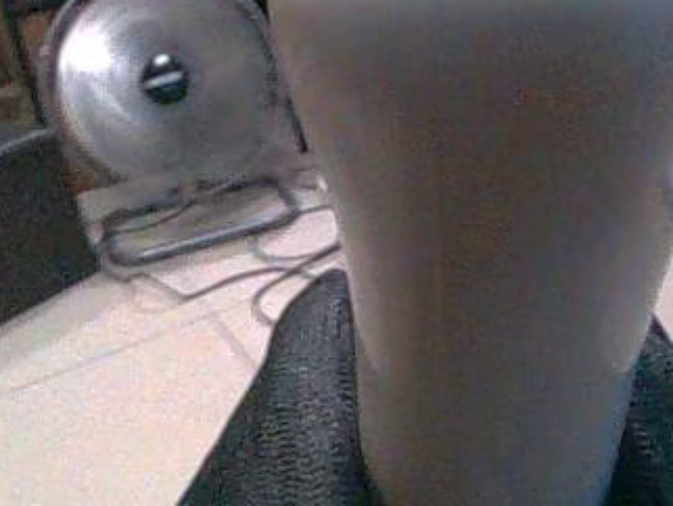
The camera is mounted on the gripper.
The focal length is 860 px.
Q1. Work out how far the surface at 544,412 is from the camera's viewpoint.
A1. about 0.055 m

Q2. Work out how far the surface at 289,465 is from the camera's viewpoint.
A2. about 0.062 m

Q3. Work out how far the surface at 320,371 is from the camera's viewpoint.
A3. about 0.067 m

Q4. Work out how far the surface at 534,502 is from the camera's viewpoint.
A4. about 0.059 m

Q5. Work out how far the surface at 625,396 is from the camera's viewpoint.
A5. about 0.059 m

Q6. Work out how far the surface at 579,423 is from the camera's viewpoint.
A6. about 0.057 m

